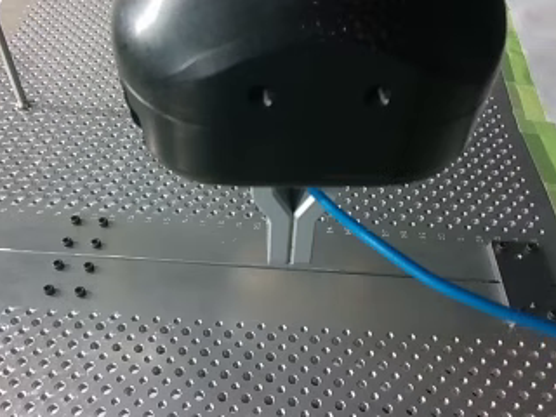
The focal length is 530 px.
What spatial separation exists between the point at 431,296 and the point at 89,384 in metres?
0.33

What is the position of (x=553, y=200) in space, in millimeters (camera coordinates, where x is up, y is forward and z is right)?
(9, 628, 316)

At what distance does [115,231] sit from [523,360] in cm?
41.8

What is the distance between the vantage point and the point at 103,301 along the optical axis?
50.1 cm

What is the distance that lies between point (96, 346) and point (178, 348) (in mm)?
75

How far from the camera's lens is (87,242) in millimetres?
547

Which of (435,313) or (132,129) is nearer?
(435,313)

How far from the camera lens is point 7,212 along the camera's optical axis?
56.8 centimetres

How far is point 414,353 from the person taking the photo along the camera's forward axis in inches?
19.11

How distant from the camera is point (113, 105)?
0.70 m

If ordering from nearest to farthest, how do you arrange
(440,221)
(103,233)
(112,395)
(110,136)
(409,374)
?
(112,395)
(409,374)
(103,233)
(440,221)
(110,136)

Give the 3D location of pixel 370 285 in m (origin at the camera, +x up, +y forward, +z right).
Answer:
(-0.078, 0.533, 0.093)

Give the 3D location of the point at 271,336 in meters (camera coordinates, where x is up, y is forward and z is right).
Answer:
(-0.120, 0.491, -0.006)

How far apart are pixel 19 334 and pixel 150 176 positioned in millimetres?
229

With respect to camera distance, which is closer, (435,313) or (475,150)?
(435,313)

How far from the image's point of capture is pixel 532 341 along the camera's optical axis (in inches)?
19.73

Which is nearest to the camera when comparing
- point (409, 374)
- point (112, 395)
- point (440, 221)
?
point (112, 395)

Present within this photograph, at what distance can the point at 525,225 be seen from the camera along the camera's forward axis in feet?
1.97

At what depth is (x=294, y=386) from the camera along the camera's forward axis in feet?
1.50

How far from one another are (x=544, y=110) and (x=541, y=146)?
82mm

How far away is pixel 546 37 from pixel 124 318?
2.580ft

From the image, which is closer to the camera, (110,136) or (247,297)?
(247,297)

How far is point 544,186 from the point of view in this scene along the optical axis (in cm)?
64.3
